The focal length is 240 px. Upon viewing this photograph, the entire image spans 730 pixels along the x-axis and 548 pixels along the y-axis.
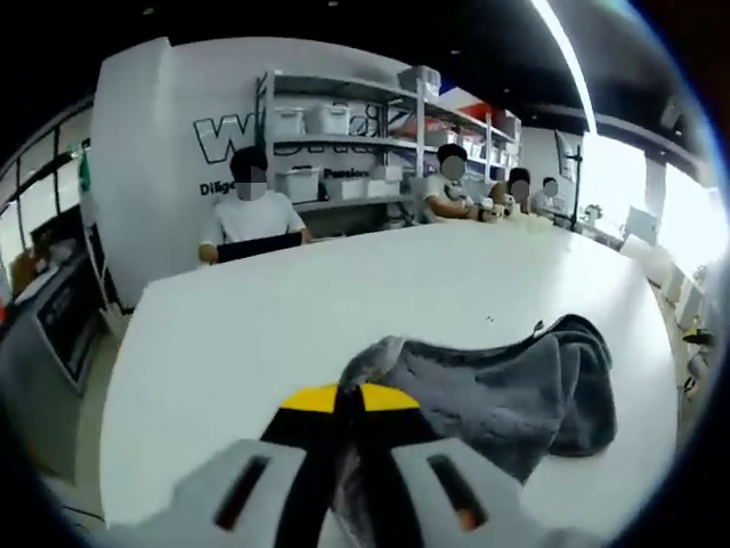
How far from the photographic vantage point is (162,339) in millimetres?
340

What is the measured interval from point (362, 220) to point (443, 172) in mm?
1118

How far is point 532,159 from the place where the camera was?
3.806 m

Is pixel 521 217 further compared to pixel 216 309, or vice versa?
pixel 521 217

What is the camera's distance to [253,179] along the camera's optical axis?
3.838 feet

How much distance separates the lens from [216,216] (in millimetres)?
1170

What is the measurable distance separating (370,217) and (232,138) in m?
1.662

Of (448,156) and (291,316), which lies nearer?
(291,316)

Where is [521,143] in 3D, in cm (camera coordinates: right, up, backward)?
(365.0, 293.2, -386.4)

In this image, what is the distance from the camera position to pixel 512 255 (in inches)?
30.25

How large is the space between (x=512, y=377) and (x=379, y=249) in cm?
59.1

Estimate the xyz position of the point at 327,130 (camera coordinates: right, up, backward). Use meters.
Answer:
(-0.240, 1.111, -1.618)

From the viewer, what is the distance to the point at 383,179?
2.210m

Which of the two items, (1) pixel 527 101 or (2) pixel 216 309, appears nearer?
(2) pixel 216 309

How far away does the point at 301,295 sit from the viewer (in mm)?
512

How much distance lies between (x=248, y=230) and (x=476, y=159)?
10.372 ft

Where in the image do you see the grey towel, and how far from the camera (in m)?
(502, 388), 0.230 m

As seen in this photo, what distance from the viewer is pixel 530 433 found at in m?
0.164
